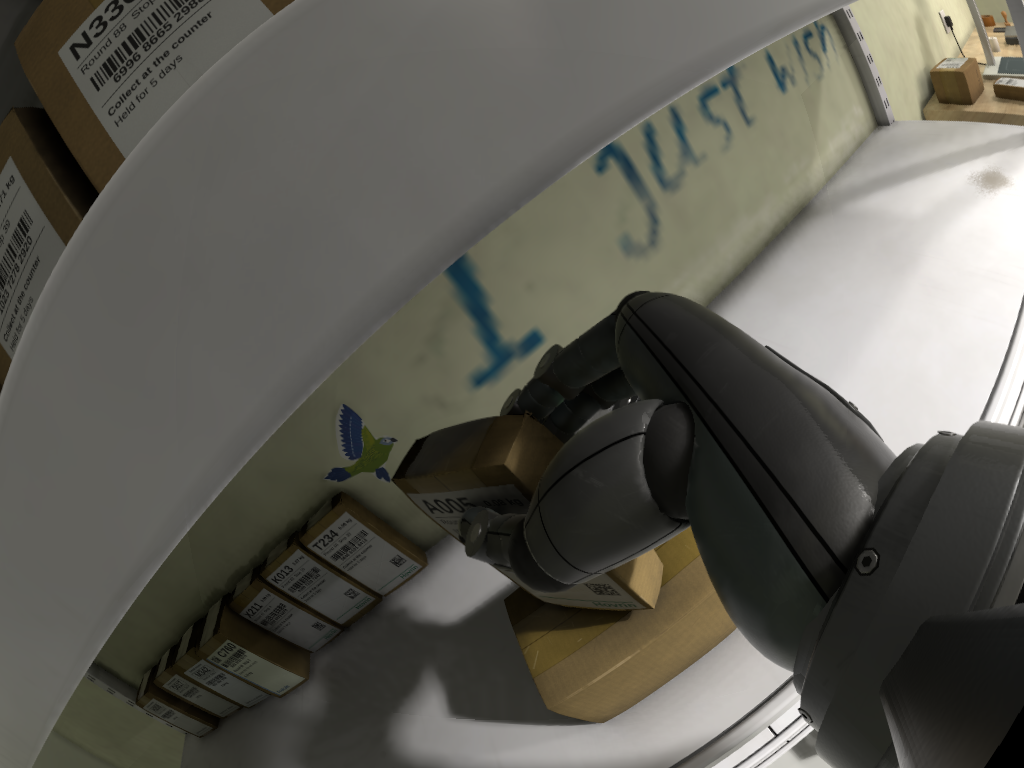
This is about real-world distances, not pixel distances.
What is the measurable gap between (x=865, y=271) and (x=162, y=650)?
1.21m

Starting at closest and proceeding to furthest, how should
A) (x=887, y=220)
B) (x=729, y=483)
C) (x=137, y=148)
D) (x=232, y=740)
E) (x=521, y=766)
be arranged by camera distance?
(x=137, y=148) → (x=729, y=483) → (x=521, y=766) → (x=887, y=220) → (x=232, y=740)

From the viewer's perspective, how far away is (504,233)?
1.424 feet

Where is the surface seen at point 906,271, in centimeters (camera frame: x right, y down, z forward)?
(45.1, -12.8, 32.9)

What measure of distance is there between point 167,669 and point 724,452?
0.83 m

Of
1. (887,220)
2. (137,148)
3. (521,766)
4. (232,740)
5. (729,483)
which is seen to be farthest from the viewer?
(232,740)

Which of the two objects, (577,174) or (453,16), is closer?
(453,16)

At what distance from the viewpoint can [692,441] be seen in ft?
0.26

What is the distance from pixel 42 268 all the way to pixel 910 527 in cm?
28.0

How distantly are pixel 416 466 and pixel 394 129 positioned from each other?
7.03 inches

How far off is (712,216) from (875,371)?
30.0 centimetres

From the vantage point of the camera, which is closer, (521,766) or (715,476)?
(715,476)

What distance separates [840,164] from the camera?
539mm

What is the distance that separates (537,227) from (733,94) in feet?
1.20

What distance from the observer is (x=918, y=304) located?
11.67 inches

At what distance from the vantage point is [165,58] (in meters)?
0.09

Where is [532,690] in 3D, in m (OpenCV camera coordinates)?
(0.018, 0.265, 0.304)

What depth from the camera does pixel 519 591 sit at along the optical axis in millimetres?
299

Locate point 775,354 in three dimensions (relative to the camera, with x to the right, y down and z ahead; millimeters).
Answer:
(67, -7, 94)

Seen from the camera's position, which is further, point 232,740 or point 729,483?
point 232,740

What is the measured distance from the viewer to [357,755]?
1.078 ft

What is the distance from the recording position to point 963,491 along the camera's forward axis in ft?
0.10

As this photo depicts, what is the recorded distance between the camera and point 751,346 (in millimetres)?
87
